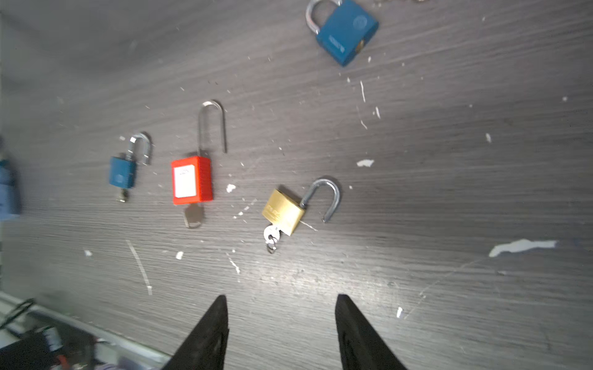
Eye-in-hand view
**If the two objects switched spots, which would shift left in the camera's view, the matt red plastic padlock @ (191, 181) or the shiny brass padlock @ (282, 211)?**
The shiny brass padlock.

**Scanning the image column by column from left to right, which do you reach first, the matt red plastic padlock @ (191, 181) or the shiny brass padlock @ (282, 211)?**
The matt red plastic padlock.

